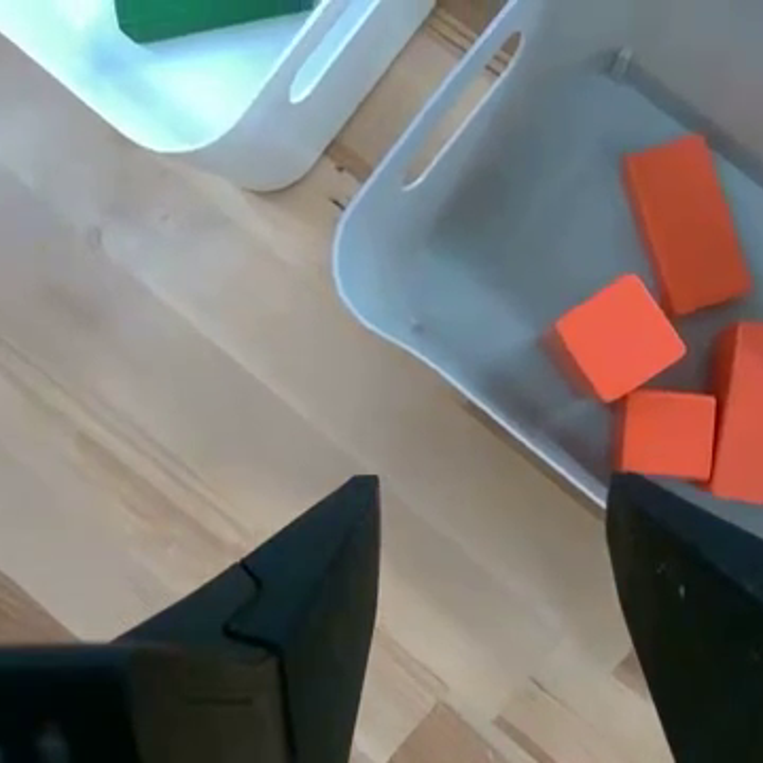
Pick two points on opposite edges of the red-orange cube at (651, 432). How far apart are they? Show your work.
Actual size: about 3.3 cm
Opposite edges: (614, 429), (714, 438)
Apparent size = sqrt((714 - 614)^2 + (438 - 429)^2) = 100 px
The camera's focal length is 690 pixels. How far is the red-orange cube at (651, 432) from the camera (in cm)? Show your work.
Depth = focal length * actual size / apparent size = 690 * 3.3 / 100 = 22.8 cm
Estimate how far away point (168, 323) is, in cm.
28.4
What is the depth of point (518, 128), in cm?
26.2
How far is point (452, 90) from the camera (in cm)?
19.4
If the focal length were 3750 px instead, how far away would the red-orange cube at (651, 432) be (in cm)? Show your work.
Depth = focal length * actual size / apparent size = 3750 * 3.3 / 100 = 123.8 cm
